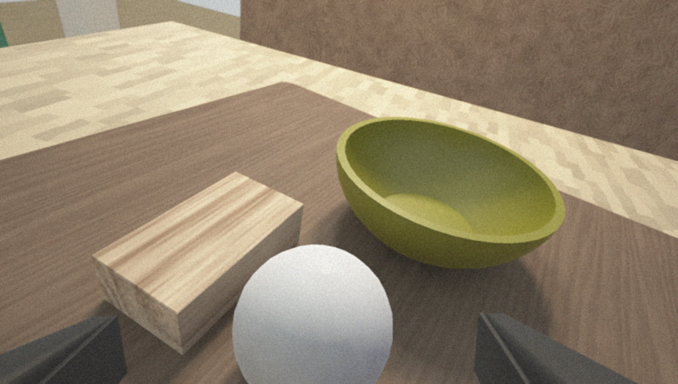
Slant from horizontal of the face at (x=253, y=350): 65°
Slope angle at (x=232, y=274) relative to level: 90°
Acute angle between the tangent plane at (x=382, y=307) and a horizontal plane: 50°
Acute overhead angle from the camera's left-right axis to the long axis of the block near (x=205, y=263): 62°
